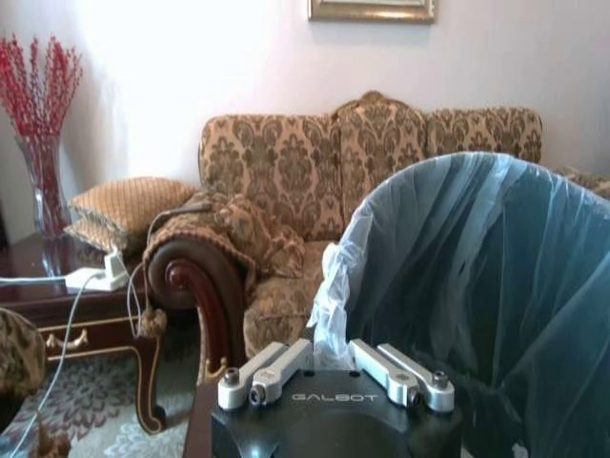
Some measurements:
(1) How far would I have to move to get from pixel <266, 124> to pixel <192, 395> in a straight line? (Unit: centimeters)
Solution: About 106 centimeters.
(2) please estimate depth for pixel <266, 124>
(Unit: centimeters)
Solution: About 165 centimeters.
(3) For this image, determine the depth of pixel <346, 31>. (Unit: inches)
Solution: About 75 inches.
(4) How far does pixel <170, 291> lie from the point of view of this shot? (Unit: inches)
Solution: About 43 inches.
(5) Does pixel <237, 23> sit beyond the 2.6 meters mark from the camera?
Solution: No.
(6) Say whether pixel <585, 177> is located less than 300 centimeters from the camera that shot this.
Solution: Yes.
